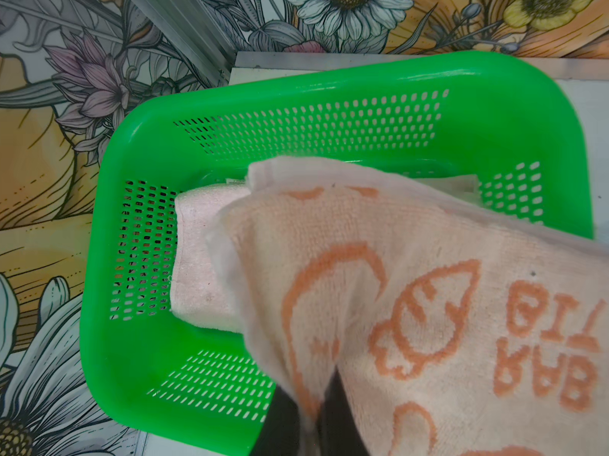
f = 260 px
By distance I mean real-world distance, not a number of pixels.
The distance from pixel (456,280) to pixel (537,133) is 11.7cm.
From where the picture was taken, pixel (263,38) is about 32.3cm away.
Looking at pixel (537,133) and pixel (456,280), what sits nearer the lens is pixel (456,280).
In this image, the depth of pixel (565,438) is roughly 12.3cm.
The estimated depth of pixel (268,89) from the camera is 20.6cm.
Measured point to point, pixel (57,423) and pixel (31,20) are 35.0cm apart.
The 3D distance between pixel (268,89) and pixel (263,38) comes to 17.1cm.
